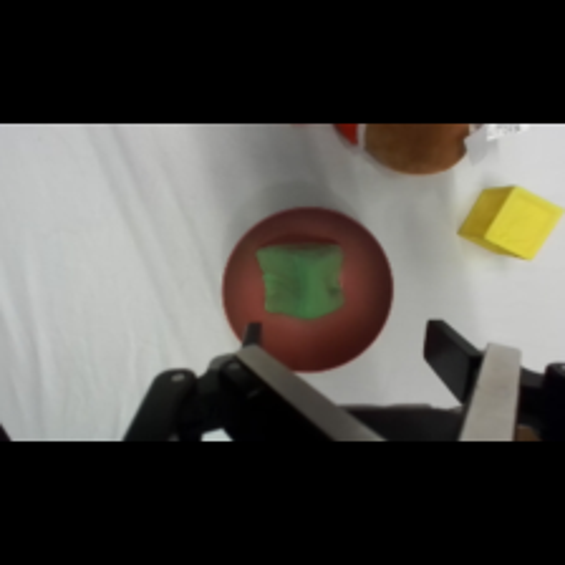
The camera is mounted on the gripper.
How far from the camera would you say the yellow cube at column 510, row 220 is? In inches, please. Close to 11.6 inches.
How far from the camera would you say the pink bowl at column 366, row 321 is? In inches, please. Close to 13.4 inches.
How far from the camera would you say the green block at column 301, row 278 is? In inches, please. Close to 13.3 inches.
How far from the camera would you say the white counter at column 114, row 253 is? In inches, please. Close to 14.3 inches.
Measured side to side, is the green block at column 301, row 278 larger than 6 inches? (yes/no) no
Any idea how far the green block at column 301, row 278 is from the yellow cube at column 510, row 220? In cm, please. I get 21.2 centimetres.
